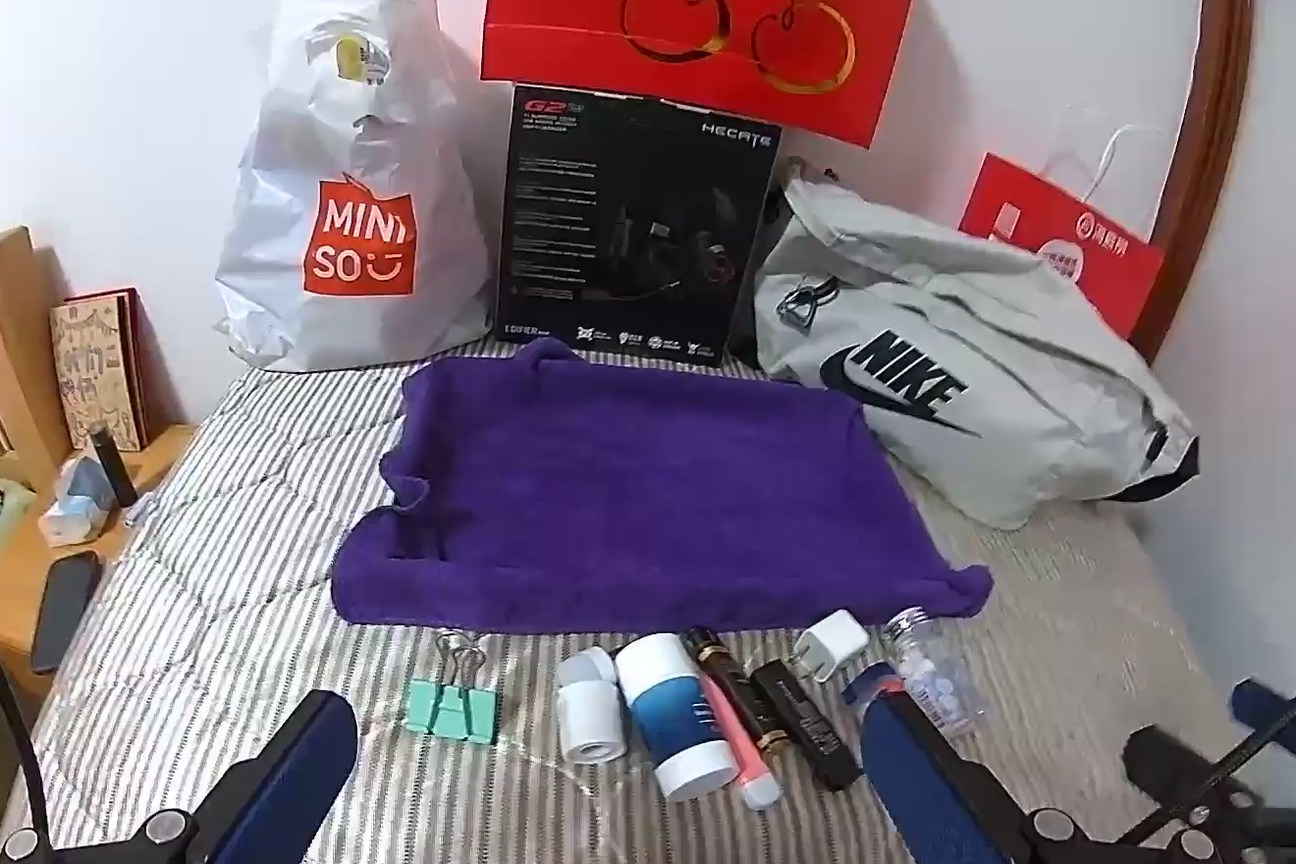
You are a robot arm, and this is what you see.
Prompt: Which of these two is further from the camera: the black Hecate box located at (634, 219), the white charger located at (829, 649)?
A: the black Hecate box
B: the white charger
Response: A

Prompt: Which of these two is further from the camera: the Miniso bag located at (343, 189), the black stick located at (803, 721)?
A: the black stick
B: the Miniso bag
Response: B

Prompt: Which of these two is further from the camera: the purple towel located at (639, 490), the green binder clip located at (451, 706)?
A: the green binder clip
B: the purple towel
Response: B

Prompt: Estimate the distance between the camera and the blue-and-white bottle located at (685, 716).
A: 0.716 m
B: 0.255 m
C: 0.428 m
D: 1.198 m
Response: B

